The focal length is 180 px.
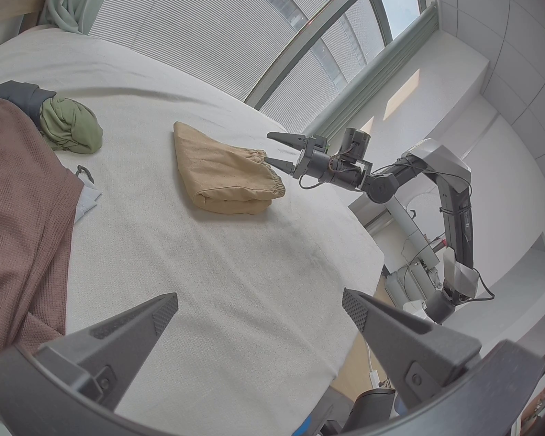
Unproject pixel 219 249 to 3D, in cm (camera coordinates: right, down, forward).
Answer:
(-8.3, 5.0, 27.3)

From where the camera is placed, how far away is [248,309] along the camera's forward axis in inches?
9.51

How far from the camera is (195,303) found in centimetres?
19.5

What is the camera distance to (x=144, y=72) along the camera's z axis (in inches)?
17.30

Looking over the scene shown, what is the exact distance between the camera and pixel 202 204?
275 mm

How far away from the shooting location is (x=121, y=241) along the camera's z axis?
6.66 inches

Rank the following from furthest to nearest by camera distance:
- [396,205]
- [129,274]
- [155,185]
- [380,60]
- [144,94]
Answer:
[396,205], [380,60], [144,94], [155,185], [129,274]

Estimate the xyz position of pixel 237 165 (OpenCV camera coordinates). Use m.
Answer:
(-0.072, -0.110, 0.358)

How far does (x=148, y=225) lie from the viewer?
20.9 centimetres

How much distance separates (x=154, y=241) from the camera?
0.20m

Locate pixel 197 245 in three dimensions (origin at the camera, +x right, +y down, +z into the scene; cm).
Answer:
(-11.0, 4.2, 24.8)

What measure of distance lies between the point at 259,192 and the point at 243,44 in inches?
51.84

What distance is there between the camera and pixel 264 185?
397 millimetres

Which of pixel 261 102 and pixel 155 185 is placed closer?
pixel 155 185

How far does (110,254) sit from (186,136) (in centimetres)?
29.4

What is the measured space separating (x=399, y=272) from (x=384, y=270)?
10.90 inches

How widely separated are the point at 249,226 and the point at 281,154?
2.037ft

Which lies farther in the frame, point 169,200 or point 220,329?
point 169,200

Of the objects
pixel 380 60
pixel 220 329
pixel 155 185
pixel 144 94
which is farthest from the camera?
pixel 380 60

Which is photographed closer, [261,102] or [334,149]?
[261,102]

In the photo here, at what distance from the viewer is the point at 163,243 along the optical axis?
211 millimetres

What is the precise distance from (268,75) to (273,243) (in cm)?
147.4

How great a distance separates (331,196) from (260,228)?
28.74 inches
